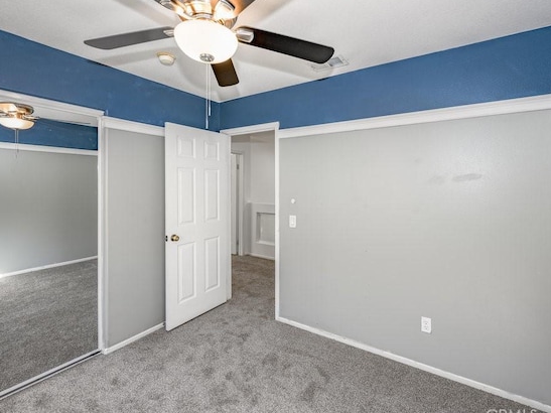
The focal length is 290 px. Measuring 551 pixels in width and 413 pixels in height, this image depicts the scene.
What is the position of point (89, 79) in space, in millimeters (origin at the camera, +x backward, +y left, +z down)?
(-2413, 1467, -1008)

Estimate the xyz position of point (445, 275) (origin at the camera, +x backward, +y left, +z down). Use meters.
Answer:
(-2.10, -1.27, 0.51)

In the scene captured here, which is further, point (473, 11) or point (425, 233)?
point (425, 233)

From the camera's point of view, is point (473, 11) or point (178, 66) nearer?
point (473, 11)

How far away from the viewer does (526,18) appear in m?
1.66

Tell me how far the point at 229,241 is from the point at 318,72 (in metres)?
2.09

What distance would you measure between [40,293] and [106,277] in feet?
1.95

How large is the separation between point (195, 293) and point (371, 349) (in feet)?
5.95

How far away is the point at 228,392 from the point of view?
2.01 m

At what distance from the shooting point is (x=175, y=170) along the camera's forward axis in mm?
2892

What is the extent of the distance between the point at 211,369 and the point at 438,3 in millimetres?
2824

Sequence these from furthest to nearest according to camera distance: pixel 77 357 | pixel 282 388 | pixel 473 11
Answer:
pixel 77 357 > pixel 282 388 > pixel 473 11

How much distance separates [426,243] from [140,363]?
2427 millimetres

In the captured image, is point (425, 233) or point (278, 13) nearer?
point (278, 13)

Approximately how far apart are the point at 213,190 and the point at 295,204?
3.25 feet

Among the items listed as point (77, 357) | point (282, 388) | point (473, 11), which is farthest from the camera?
point (77, 357)

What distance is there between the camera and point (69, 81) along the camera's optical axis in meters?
2.30

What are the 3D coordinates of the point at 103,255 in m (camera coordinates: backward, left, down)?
(-2.54, 1.44, 0.41)

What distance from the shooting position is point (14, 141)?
88.1 inches

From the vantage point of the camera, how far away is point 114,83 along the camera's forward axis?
257cm

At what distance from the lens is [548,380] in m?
1.75

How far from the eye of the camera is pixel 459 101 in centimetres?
201

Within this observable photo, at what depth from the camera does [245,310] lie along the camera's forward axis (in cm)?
330
